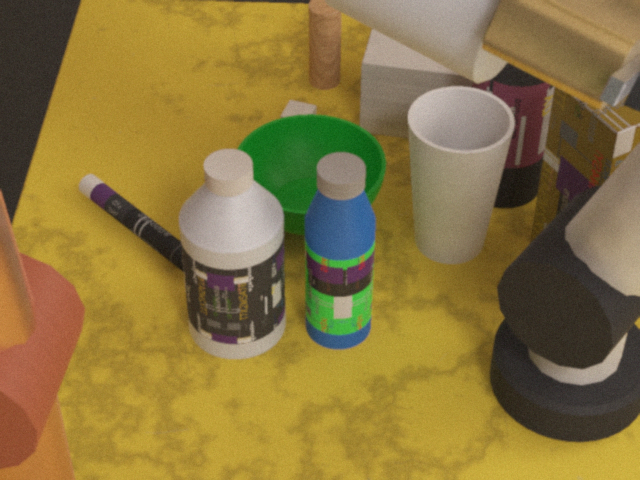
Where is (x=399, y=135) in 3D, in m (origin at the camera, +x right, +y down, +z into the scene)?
(0.064, -0.083, 1.061)

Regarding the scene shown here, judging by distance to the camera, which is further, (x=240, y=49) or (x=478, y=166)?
(x=240, y=49)

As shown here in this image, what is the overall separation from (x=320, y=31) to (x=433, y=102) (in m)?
0.178

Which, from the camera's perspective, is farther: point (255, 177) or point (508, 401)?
point (255, 177)

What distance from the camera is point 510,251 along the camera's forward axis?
3.182 ft

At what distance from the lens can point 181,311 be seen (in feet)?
3.037

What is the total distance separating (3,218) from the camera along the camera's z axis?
57.4 centimetres

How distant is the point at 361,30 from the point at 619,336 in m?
0.485

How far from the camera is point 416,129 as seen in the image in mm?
922

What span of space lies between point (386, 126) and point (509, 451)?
32.0 centimetres

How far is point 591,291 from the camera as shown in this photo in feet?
2.473

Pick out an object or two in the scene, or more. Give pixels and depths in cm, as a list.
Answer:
- marker [133, 219]: 97.1 cm

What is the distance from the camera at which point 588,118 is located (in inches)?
33.11

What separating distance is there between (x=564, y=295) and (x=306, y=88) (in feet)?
1.331

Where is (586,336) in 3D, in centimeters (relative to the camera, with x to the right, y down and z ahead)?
(15.6, 5.6, 77.6)

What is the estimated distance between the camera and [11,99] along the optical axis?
2.298 metres

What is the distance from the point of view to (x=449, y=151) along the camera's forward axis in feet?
2.870

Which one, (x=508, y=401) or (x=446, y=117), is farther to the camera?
(x=446, y=117)
